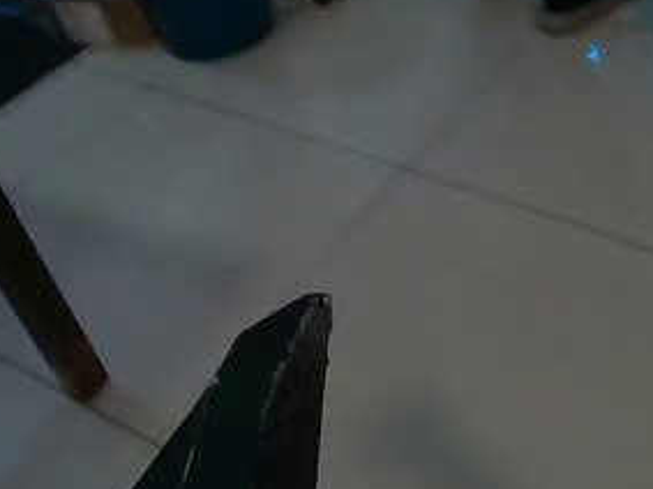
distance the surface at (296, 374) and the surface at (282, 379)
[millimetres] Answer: 7mm
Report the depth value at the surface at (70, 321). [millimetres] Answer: 1096mm
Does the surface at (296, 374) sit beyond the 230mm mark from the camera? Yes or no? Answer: no
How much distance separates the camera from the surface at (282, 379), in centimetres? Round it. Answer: 9cm
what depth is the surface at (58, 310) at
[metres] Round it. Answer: 1.08m
